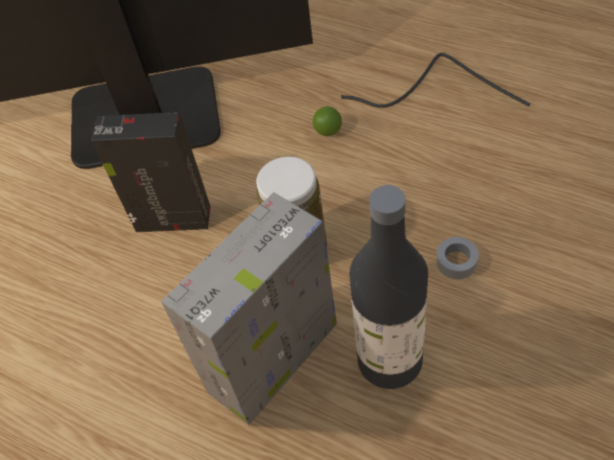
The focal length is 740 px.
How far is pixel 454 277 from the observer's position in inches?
35.72

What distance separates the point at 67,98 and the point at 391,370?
701 mm

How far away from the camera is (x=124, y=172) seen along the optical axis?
90.0cm

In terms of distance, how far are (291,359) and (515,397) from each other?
0.254 m

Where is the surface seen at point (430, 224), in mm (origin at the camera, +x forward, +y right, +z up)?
(962, 162, 7)

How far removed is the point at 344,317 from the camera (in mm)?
894

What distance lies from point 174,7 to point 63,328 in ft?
1.438

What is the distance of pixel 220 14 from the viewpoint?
3.289 feet

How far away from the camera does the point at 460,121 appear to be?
41.94 inches

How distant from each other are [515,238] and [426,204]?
125 mm

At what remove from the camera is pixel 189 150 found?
91.1 cm

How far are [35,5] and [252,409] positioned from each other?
0.575 meters

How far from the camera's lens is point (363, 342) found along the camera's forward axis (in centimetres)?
77.1

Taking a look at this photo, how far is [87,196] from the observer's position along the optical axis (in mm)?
1048

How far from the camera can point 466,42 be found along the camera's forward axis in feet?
3.816

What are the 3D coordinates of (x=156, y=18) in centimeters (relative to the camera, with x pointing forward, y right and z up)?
(99.1, -20.0, 28.2)

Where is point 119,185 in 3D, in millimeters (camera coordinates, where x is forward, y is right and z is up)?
(921, -231, 55)
